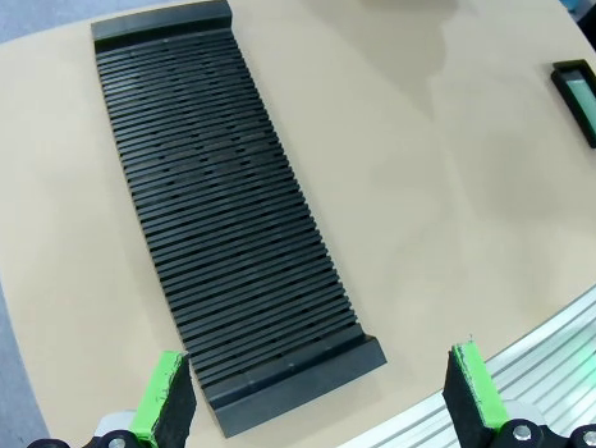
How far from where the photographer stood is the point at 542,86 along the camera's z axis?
757 millimetres

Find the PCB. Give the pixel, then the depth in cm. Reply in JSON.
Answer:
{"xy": [591, 104], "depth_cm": 77.7}

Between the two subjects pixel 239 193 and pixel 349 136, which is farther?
pixel 349 136

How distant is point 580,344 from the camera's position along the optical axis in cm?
77.2

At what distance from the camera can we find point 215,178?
0.490 meters

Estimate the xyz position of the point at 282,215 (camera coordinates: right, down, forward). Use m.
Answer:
(-0.017, -0.009, 0.497)

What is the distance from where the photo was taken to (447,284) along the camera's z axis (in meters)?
0.556

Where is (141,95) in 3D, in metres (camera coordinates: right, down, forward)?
(-0.180, -0.146, 0.497)

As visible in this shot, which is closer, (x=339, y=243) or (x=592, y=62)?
(x=339, y=243)

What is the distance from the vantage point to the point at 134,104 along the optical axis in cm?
49.1

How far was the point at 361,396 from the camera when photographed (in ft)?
1.568

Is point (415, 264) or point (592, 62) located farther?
point (592, 62)

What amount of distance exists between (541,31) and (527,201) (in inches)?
17.62

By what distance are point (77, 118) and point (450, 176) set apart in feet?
1.595

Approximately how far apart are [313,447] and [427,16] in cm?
68.3

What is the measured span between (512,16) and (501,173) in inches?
15.94

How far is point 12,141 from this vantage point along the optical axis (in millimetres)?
455

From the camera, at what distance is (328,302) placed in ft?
1.569
